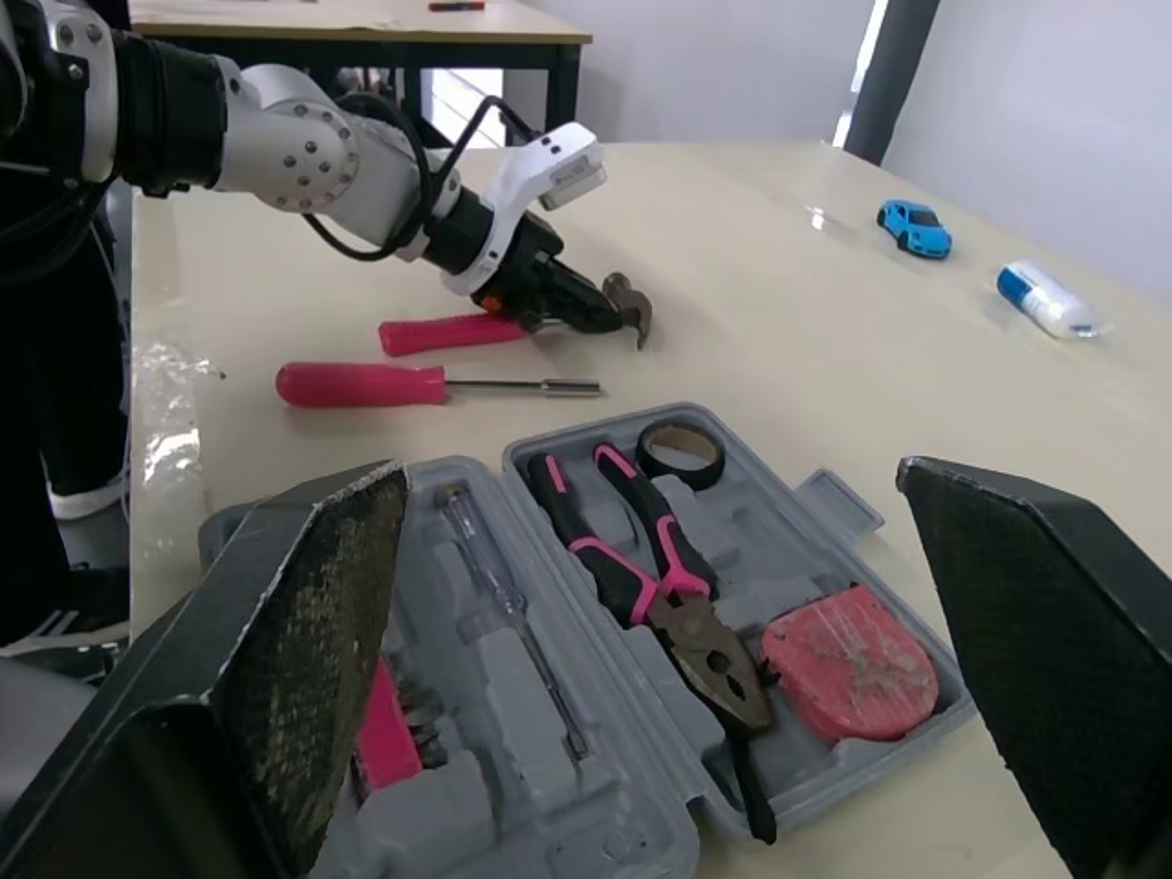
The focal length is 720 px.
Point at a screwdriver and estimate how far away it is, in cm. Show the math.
Pixel: (315, 385)
Edge pixels: (275, 385), (599, 385)
Size in pixels = 599 − 275 = 324 px
Real size ≈ 17.5 cm
Distance from the camera = focal length × real size ÷ size in pixels = 720 × 17.5 ÷ 324 = 38.9 cm
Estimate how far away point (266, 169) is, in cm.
33.2
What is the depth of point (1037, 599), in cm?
7.2
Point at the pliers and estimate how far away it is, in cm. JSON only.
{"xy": [672, 605], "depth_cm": 28.4}
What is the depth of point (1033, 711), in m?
0.073
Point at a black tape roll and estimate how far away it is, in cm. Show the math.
Pixel: (669, 447)
Edge pixels: (638, 440), (724, 465)
Size in pixels = √((724 − 638)² + (465 − 440)²) = 90 px
Real size ≈ 4.4 cm
Distance from the camera = focal length × real size ÷ size in pixels = 720 × 4.4 ÷ 90 = 35.2 cm
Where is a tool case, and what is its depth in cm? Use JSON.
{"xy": [510, 806], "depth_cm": 21.6}
